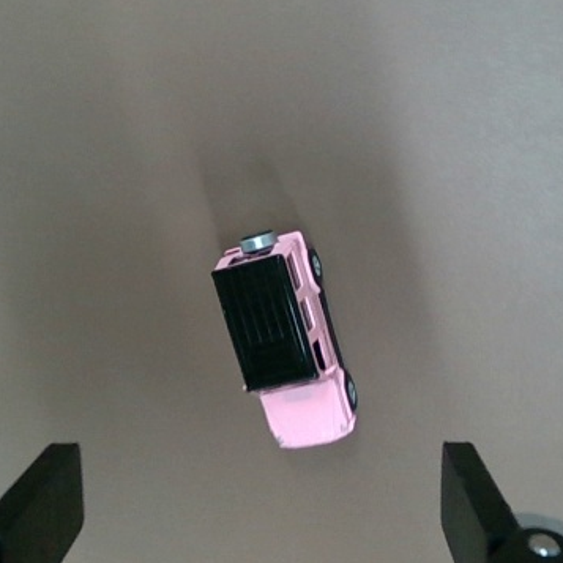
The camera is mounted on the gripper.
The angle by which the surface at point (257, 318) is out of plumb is 88 degrees.
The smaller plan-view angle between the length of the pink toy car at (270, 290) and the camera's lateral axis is 73 degrees.
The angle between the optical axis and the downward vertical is 20 degrees.
